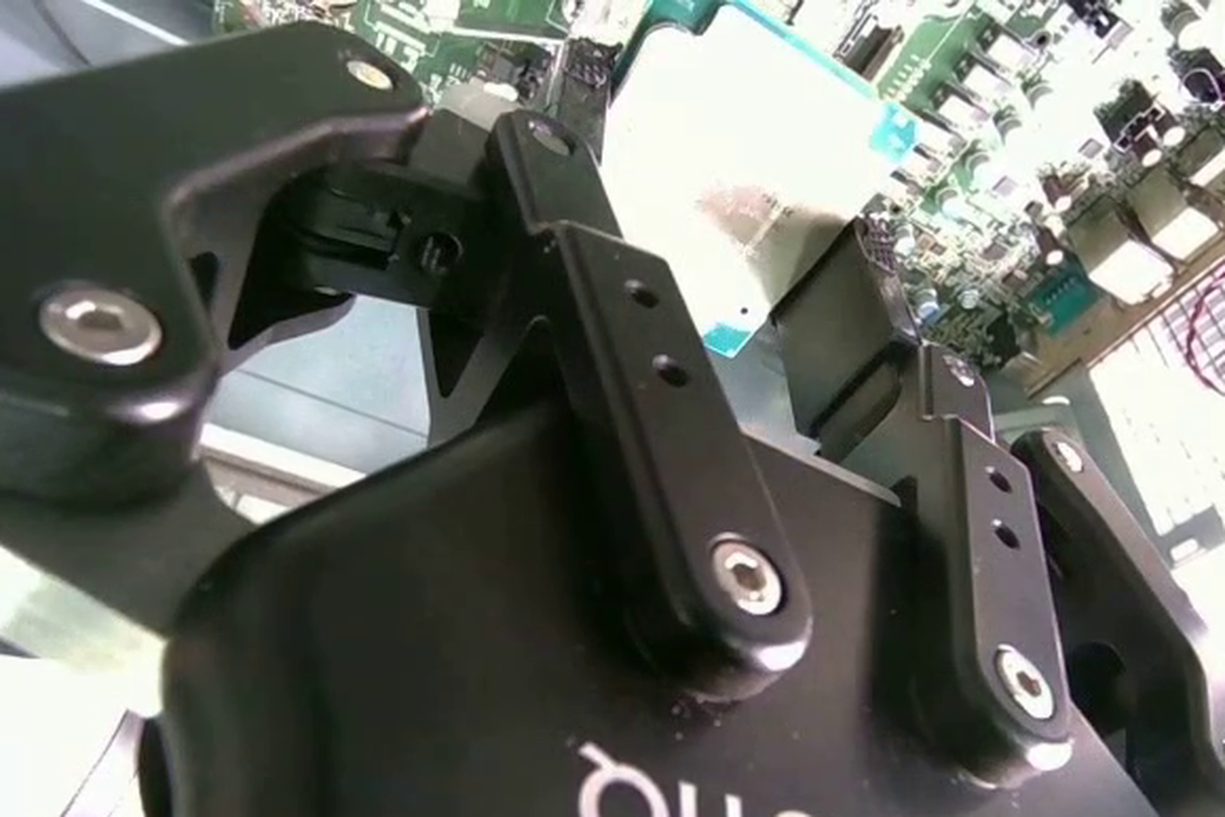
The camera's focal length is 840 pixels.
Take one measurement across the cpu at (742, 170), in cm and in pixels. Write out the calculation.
Physical size ≈ 5.2 cm
Endpoints: (625, 67), (828, 246)
Apparent size = √((828 − 625)² + (246 − 67)²) = 271 px
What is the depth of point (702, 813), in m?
0.064
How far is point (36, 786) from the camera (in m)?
0.280
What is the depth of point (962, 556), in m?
0.094
